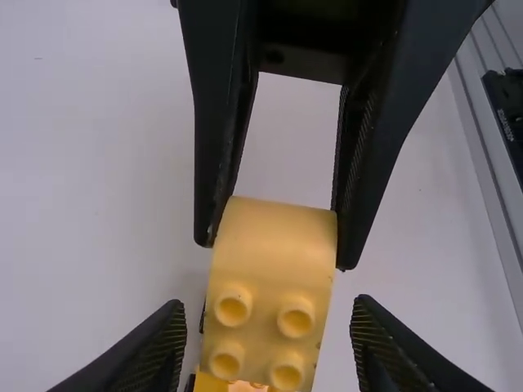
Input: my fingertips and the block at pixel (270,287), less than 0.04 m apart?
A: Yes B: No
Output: A
